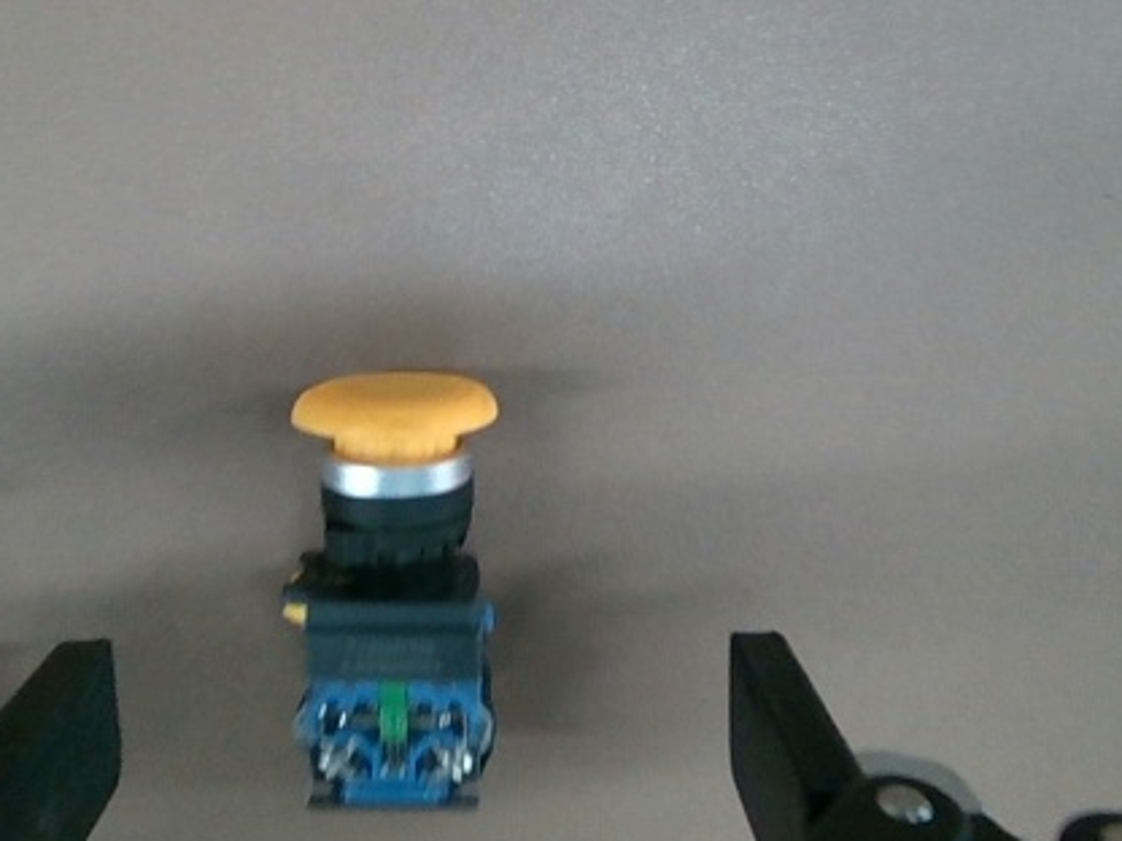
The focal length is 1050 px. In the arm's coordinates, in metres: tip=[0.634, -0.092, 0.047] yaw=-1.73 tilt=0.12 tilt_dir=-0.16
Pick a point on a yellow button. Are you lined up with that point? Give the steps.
Yellow button: at (397, 594)
Where the gripper would land: (432, 594)
Offset right in the picture ≈ -0.007 m
Offset up in the picture ≈ 0.000 m
Picture right, in the arm's axes = (cos(yaw), sin(yaw)) = (cos(-1.73), sin(-1.73)) = (-0.159, -0.987)
Picture up, in the arm's axes = (-sin(yaw), cos(yaw)) = (0.987, -0.159)
Move = offset right × picture right + offset up × picture up = -0.007 × (-0.159, -0.987) + 0.000 × (0.987, -0.159) = (0.001, 0.007) m
Target = tip + move = (0.634, -0.092) + (0.001, 0.007) = (0.635, -0.085) m
Distance to move = √(0.001² + 0.007²) = 0.007 m
Lined up (within 0.02 m)? 0.007 < 0.02, so yes
